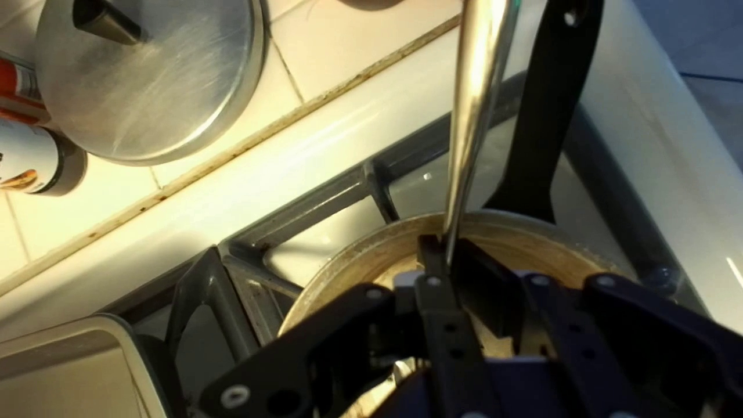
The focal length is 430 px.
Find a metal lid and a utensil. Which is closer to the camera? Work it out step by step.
Metal lid: pixel (169, 82), depth ≈ 26.1 cm
Utensil: pixel (472, 98), depth ≈ 11.5 cm
Comparison: 11.5 < 26.1
Answer: utensil
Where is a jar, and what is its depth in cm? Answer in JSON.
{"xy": [32, 159], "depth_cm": 26.3}
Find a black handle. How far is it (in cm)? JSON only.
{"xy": [540, 122], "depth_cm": 16.7}
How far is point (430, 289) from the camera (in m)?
0.12
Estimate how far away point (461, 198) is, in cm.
13.5
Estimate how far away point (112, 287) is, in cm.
30.0
